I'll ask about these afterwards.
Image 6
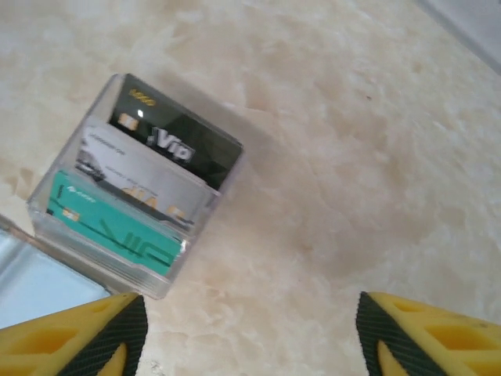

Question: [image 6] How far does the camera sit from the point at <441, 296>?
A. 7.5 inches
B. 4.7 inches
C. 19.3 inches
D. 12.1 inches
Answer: D

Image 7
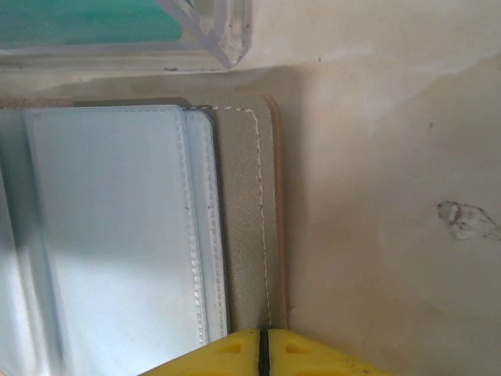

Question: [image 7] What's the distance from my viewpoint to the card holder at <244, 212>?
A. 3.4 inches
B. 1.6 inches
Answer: A

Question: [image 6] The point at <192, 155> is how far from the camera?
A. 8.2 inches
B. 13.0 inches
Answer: A

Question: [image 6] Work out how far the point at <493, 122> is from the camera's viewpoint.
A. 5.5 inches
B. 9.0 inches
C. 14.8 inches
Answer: C

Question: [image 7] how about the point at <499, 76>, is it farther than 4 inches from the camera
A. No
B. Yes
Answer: A

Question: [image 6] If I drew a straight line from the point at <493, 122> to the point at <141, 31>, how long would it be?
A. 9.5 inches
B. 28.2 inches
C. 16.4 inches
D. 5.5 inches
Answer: C

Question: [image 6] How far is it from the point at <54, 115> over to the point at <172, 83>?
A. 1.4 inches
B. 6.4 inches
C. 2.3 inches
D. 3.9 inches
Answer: D

